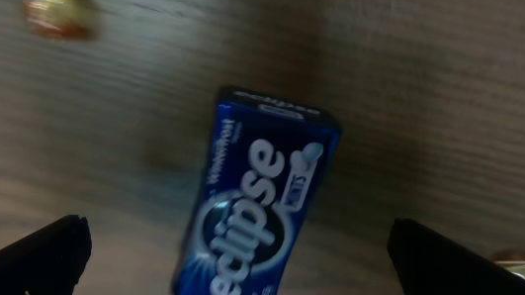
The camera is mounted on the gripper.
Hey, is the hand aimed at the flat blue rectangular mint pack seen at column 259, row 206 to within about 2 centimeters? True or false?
True.

